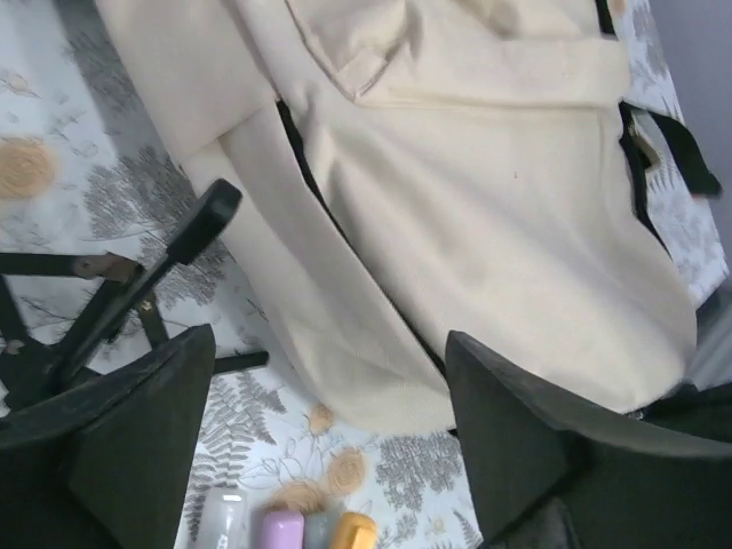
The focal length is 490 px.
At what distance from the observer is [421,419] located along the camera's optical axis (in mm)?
255

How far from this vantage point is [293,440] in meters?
0.292

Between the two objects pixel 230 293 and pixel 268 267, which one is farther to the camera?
pixel 230 293

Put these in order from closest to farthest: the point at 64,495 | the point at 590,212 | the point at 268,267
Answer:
1. the point at 64,495
2. the point at 268,267
3. the point at 590,212

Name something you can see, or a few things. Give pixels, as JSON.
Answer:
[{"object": "black folding stand", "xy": [78, 297]}]

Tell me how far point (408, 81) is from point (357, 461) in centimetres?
22.9

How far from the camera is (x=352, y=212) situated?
0.672ft

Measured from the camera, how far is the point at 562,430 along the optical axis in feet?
0.247

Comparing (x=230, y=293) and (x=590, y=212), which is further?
(x=590, y=212)

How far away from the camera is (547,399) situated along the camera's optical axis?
9.2cm

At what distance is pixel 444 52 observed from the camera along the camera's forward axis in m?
0.236

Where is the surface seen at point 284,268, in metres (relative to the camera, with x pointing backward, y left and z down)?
(-0.222, 0.037, -0.003)

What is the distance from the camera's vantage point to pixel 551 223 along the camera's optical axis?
292 mm

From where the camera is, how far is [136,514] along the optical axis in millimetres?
88

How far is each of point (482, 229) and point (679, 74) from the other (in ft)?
1.892

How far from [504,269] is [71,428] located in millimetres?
197

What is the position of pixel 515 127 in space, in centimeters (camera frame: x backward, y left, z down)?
(-28.5, -8.4, -8.3)

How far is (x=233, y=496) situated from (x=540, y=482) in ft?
0.731
